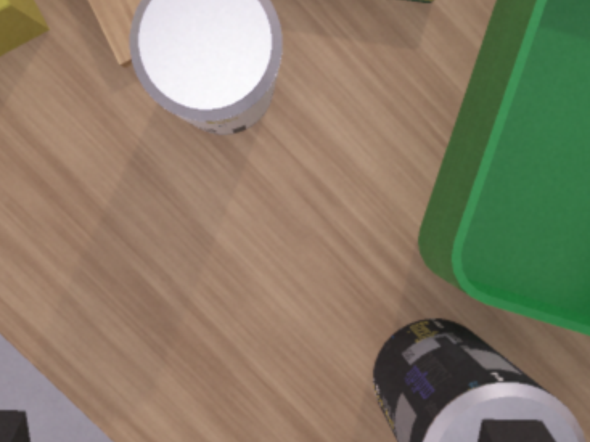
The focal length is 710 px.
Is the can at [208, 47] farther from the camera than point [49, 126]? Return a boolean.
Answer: False
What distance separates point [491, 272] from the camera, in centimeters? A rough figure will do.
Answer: Around 39 centimeters.
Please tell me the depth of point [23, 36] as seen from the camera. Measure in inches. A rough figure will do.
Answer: Around 14 inches.
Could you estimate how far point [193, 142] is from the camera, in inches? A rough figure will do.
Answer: Around 15 inches.
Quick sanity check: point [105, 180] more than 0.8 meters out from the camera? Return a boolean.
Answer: False
